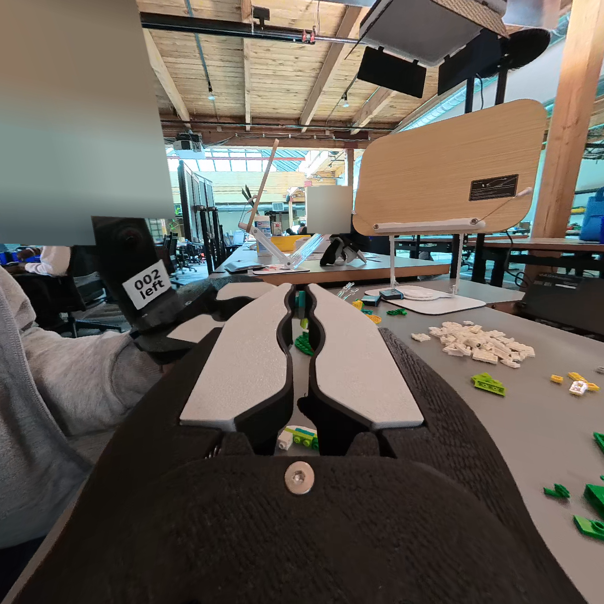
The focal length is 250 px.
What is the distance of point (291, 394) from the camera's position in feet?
0.255

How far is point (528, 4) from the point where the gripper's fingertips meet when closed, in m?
3.402

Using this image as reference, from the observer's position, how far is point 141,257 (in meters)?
0.205

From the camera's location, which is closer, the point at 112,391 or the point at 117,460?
the point at 117,460

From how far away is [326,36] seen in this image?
2.796 meters

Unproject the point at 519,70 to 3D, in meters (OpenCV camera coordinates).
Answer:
(2.836, -3.013, 3.304)

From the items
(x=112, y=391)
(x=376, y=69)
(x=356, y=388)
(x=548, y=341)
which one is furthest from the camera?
(x=376, y=69)

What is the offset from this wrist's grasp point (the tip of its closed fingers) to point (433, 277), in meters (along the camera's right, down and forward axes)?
(0.424, -0.071, 0.675)

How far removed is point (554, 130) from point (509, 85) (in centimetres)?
209.4

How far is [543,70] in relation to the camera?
302.9 cm

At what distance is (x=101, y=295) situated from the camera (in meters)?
2.408

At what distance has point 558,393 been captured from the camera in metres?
0.243

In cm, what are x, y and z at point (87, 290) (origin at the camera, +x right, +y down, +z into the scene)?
(-186.8, -9.7, 220.8)

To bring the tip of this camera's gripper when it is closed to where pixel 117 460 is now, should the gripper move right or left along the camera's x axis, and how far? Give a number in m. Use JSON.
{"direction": "left", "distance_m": 0.040}

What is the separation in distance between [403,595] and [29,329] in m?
0.418

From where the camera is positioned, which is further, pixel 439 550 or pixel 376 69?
pixel 376 69

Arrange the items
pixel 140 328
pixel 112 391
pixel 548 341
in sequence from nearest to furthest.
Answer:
pixel 140 328 < pixel 112 391 < pixel 548 341

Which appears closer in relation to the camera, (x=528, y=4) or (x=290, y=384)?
(x=290, y=384)

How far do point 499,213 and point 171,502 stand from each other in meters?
0.596

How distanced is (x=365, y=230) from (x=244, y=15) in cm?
374.5

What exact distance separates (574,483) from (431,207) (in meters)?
0.496

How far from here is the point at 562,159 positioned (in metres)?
2.096

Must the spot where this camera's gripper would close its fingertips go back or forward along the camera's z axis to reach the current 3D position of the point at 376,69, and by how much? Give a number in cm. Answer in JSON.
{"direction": "forward", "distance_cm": 55.6}

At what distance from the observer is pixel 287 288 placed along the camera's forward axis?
0.119 m

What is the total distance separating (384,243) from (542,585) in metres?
2.147

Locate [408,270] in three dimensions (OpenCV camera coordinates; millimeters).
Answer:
(329, -98, 782)

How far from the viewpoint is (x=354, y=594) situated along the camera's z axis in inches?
1.46
